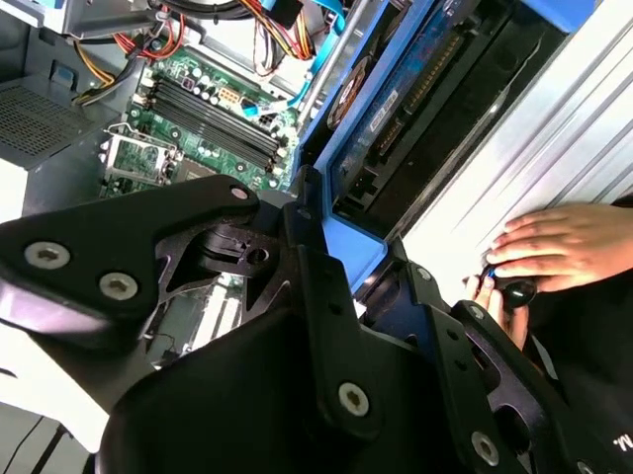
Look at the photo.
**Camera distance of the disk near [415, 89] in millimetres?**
120

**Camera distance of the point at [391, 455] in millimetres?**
66

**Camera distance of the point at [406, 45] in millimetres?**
132

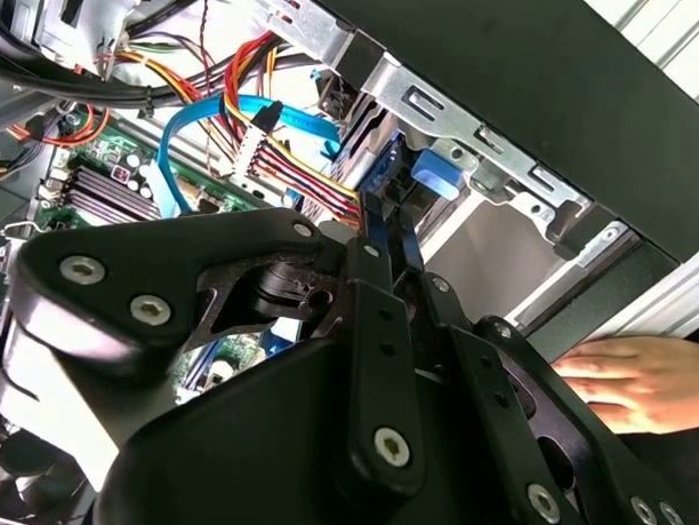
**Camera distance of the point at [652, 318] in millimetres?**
398

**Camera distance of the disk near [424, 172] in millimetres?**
148

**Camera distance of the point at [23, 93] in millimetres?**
234

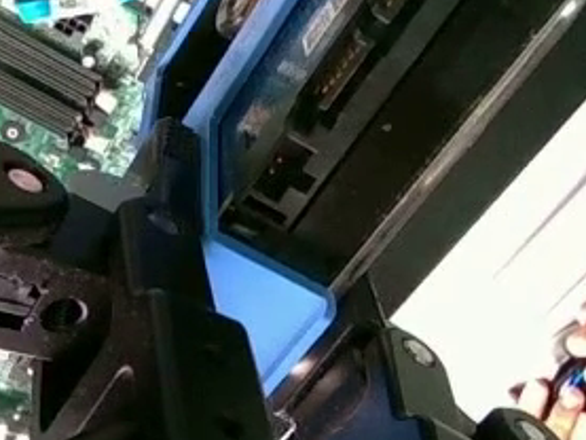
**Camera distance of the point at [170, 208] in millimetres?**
121

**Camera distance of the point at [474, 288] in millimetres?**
472

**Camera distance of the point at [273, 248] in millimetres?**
142

